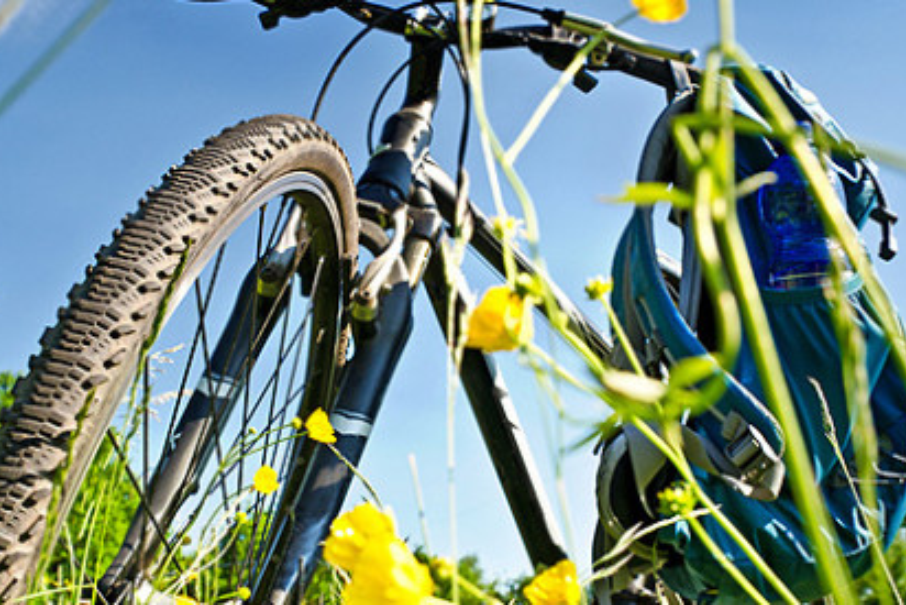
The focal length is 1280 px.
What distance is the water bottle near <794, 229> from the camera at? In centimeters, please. Around 134.5cm.
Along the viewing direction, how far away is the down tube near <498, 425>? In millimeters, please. Around 1627mm.
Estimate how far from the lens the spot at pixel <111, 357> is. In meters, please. Around 0.902m.
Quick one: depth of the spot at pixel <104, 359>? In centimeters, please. Around 89.8cm.
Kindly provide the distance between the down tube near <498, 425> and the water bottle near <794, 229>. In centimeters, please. Around 45.9cm.
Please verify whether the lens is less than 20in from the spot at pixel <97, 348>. No.
